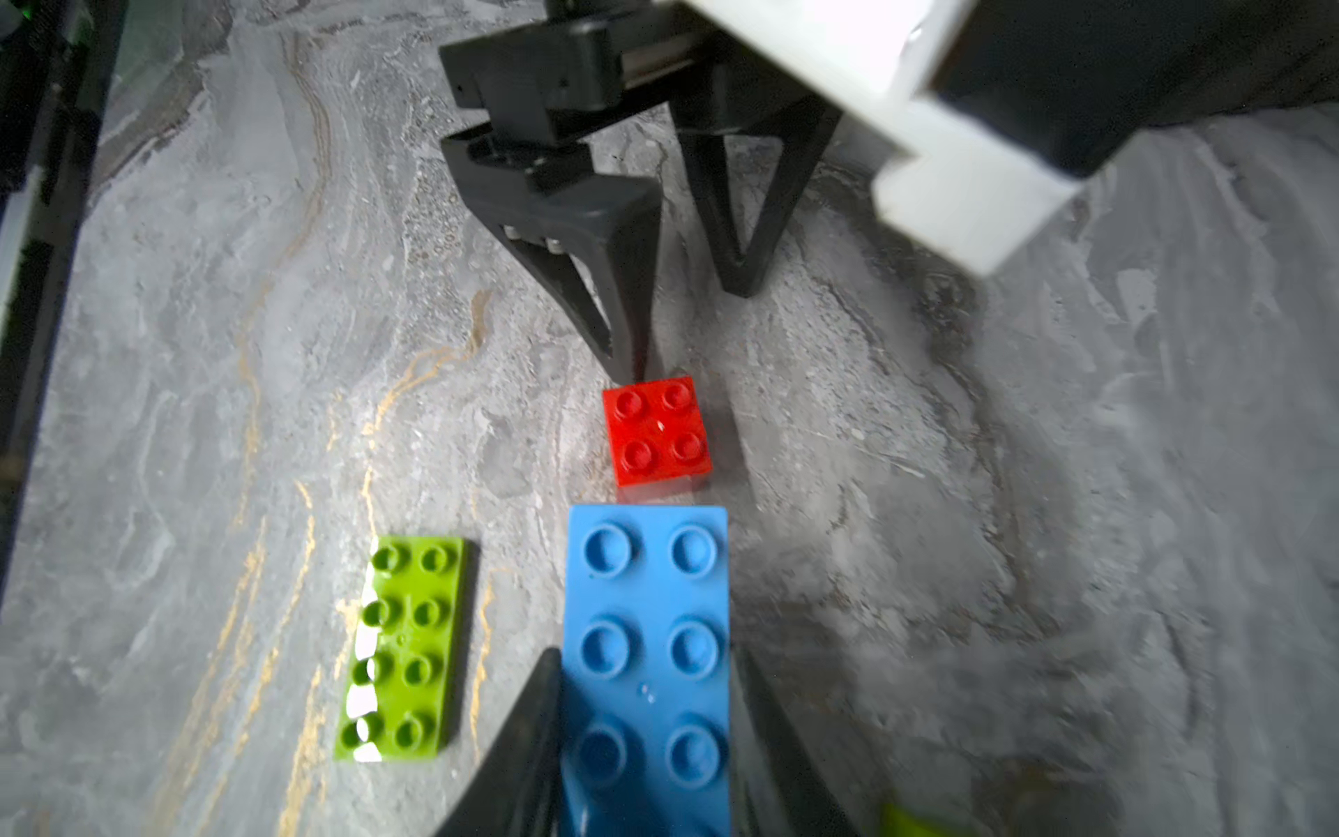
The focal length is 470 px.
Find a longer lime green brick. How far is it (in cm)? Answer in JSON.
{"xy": [402, 675], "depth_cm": 15.0}
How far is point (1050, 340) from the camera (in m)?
0.22
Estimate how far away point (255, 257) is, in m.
0.20
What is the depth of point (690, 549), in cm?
9.0
